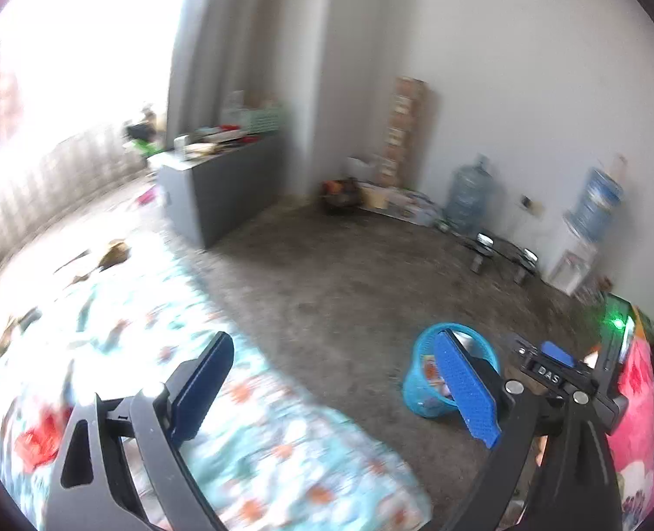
What depth would a depth sensor at the camera report for the flowered bedspread located at (247, 420)?
A. 35.8 cm
B. 57.7 cm
C. 13.8 cm
D. 22.2 cm
-> D. 22.2 cm
How far is point (162, 163) located from the flowered bedspread located at (247, 420)?
A. 116.4 cm
B. 58.7 cm
-> A. 116.4 cm
i need the depth for point (260, 207)
A. 246.6 cm
B. 141.1 cm
-> B. 141.1 cm
Compared to the basket located at (421, 377), how much farther from the lens is point (162, 163)?
A. 20.5 cm
B. 38.6 cm
C. 136.2 cm
D. 72.5 cm
-> B. 38.6 cm
